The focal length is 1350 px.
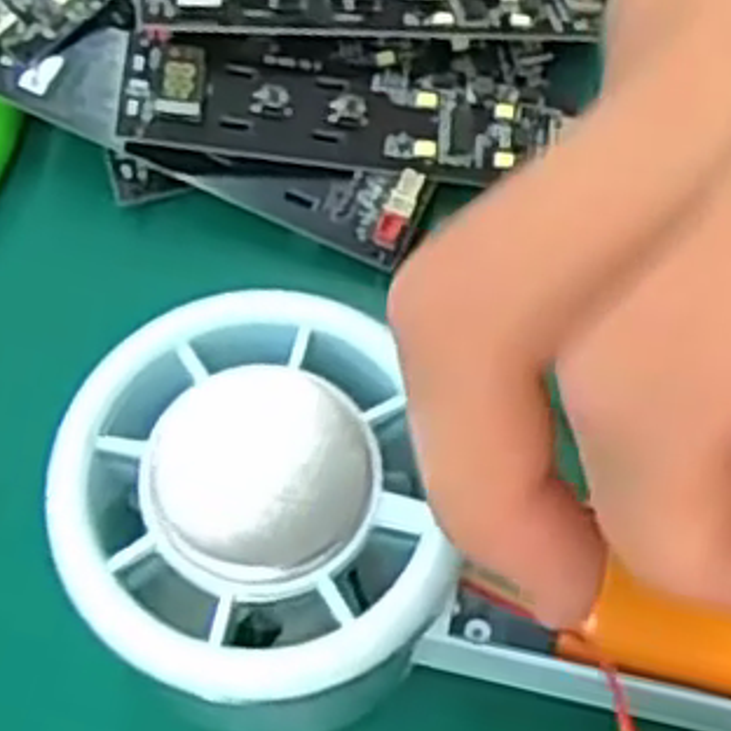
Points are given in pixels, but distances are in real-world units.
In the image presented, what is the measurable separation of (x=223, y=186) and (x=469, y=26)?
0.193 feet

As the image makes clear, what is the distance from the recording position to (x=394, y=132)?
26.6cm

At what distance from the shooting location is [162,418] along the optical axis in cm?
19.1

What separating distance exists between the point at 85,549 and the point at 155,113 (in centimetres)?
10.3

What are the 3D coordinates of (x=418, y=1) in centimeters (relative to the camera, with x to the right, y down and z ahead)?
(1.1, -7.5, 27.6)

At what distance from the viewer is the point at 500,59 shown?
277mm

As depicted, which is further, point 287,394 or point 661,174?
point 287,394

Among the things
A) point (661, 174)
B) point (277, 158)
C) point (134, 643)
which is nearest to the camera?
point (661, 174)

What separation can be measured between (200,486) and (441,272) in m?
0.051

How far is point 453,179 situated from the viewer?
264mm

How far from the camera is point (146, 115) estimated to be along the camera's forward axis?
0.257m

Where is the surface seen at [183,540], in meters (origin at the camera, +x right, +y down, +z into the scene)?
(-0.024, 0.023, 0.184)

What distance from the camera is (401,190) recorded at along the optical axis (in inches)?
10.24

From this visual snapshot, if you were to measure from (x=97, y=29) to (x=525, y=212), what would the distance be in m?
0.144

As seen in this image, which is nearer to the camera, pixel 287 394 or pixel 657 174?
pixel 657 174

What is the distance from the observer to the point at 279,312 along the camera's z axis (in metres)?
0.196

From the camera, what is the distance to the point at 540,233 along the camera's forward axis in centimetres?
15.4

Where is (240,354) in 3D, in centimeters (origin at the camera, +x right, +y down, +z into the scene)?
(-1.8, -0.2, 19.5)

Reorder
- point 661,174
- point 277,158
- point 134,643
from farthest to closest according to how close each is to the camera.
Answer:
point 277,158
point 134,643
point 661,174

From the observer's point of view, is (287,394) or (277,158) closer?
(287,394)

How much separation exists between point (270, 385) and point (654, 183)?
6.6cm

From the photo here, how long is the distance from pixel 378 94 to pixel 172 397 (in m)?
0.100

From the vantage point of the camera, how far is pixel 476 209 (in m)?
0.161
